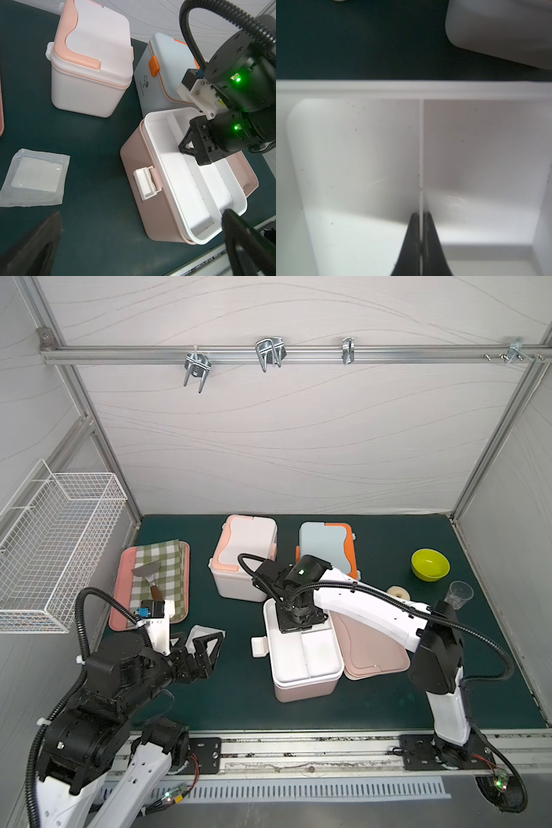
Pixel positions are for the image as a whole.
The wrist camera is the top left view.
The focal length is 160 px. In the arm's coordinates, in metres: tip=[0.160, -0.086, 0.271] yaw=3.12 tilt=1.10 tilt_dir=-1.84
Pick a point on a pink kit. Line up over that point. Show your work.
Pink kit: at (152, 214)
Where the gripper would land: (77, 236)
Offset right in the image ≈ 0.122 m
Offset up in the image ≈ 0.034 m
Image right, in the arm's axes = (cos(yaw), sin(yaw)) = (cos(3.12), sin(3.12)) = (-1.000, 0.022)
Image up, in the arm's axes = (-sin(yaw), cos(yaw)) = (-0.022, -1.000)
Move = offset right · image right + offset up · image up = 0.122 · (-1.000, 0.022) + 0.034 · (-0.022, -1.000) = (-0.123, -0.031) m
New position = tip + move = (0.160, -0.086) + (-0.123, -0.031) = (0.037, -0.117) m
Distance to move = √((-0.123)² + (-0.031)²) = 0.127 m
Lined up before moving (within 0.02 m)? 0.127 ≥ 0.02, so no
